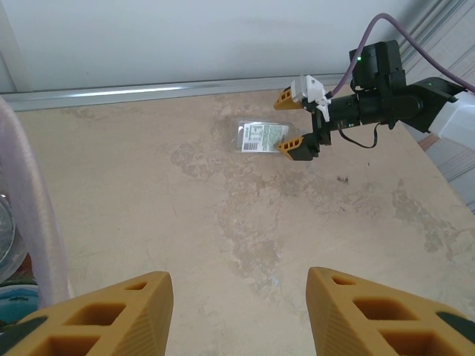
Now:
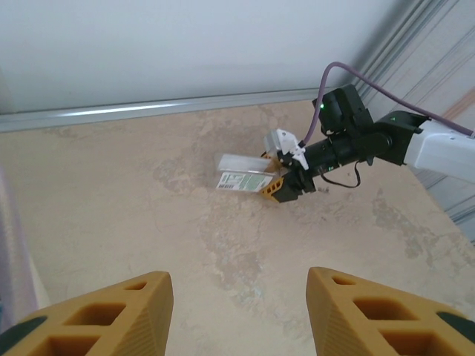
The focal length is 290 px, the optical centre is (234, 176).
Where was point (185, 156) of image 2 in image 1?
[203, 141]
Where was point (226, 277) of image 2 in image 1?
[244, 264]
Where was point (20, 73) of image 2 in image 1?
[37, 50]
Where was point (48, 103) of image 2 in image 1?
[65, 82]
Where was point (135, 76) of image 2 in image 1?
[153, 56]
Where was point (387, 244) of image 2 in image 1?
[407, 237]
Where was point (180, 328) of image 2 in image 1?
[198, 313]
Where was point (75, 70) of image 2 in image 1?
[92, 49]
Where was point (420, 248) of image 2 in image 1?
[440, 242]
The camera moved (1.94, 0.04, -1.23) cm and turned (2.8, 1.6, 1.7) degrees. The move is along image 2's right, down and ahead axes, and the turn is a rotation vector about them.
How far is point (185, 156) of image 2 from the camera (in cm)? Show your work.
Same point in image 1: (203, 141)
Lens distortion: small
Corrected for the turn = (203, 141) rotated by (-2.8, -1.6, -1.7) degrees = (194, 156)
Parallax in x = 194 − 185 = 9 px, too small to triangulate
Estimated depth ≈ 57.1 cm
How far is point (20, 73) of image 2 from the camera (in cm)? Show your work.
Same point in image 1: (37, 50)
Lens distortion: small
Corrected for the turn = (37, 50) rotated by (-2.8, -1.6, -1.7) degrees = (25, 70)
Parallax in x = 25 − 20 = 5 px, too small to triangulate
Estimated depth ≈ 52.2 cm
